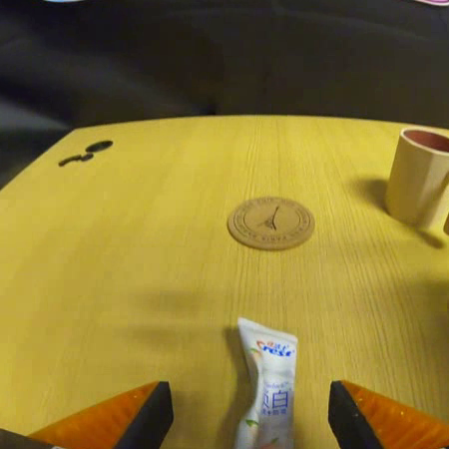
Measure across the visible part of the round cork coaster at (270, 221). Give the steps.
True size ~ 8.9 cm
Opposite edges: (227, 223), (313, 223)
Apparent size = 313 - 227 = 86 px
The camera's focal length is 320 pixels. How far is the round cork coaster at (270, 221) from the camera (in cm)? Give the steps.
Distance from the camera = focal length * true size / apparent size = 320 * 8.9 / 86 = 33.1 cm
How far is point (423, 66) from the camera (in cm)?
45.1
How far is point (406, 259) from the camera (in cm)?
28.4
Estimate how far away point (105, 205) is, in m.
0.364
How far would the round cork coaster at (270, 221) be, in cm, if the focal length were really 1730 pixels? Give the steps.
Distance from the camera = focal length * true size / apparent size = 1730 * 8.9 / 86 = 179.0 cm
